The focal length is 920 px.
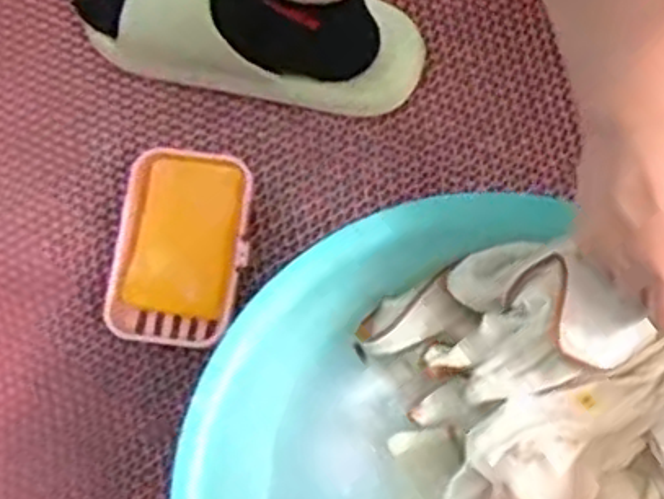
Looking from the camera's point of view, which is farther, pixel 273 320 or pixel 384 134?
pixel 384 134

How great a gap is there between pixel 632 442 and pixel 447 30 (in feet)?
1.097

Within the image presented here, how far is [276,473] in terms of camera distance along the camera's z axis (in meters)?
0.526

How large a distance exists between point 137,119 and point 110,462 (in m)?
0.242

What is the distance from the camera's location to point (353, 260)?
514mm

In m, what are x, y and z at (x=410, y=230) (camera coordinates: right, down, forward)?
(0.043, -0.010, 0.509)

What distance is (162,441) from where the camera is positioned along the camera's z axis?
63.2 cm

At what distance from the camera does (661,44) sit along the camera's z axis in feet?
1.210

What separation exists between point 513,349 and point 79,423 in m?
0.316

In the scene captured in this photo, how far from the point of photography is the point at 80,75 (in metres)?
0.708

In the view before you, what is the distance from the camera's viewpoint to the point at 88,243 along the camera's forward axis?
0.673 m

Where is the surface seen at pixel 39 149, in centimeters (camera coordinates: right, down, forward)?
(-20.7, -7.1, 69.7)

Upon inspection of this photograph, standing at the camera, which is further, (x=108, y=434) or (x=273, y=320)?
(x=108, y=434)

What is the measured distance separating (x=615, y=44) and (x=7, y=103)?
0.488 metres

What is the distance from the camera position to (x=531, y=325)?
19.07 inches

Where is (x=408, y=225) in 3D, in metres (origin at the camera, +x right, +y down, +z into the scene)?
(0.042, -0.013, 0.508)

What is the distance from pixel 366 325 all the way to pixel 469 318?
0.207 ft

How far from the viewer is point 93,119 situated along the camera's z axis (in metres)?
0.696

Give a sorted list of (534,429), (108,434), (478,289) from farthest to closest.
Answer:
1. (108,434)
2. (478,289)
3. (534,429)

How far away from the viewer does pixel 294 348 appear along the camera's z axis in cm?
52.6

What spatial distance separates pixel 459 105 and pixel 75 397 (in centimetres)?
33.6

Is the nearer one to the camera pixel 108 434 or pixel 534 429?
pixel 534 429

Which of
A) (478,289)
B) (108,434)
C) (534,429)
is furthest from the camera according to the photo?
(108,434)
